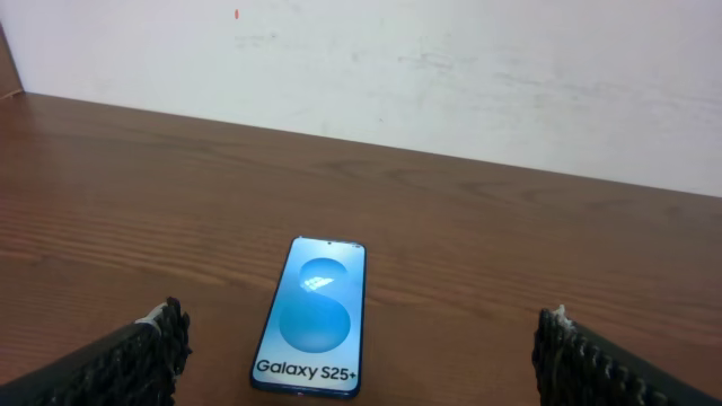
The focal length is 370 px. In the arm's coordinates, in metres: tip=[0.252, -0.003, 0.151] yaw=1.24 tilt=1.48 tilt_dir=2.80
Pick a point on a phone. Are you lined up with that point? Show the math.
Phone: at (307, 360)
Where the gripper would land if it went straight down: below the image
Gap right in the image ≈ -0.017 m
Gap up in the image ≈ 0.098 m
Image right, in the arm's axes = (cos(yaw), sin(yaw)) = (cos(1.24), sin(1.24)) = (0.325, 0.946)
Image up, in the arm's axes = (-sin(yaw), cos(yaw)) = (-0.946, 0.325)
Move = gap right × image right + gap up × image up = -0.017 × (0.325, 0.946) + 0.098 × (-0.946, 0.325) = (-0.098, 0.016) m
New position = tip + move = (0.252, -0.003) + (-0.098, 0.016) = (0.154, 0.013) m
Distance to move = √((-0.098)² + 0.016²) = 0.099 m
Lined up (within 0.02 m)? 0.099 ≥ 0.02, so no
